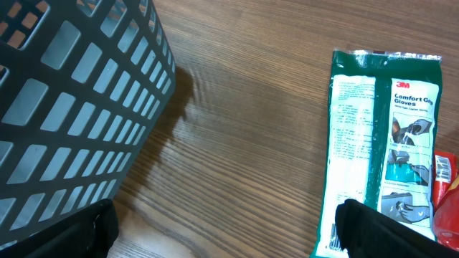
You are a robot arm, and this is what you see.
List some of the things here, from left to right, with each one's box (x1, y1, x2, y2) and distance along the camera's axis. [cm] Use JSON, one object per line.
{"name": "gray plastic basket", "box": [0, 0, 176, 249], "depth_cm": 15.7}
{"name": "green glove package", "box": [311, 50, 442, 257], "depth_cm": 29.6}
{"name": "red package", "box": [432, 150, 458, 211], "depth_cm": 28.3}

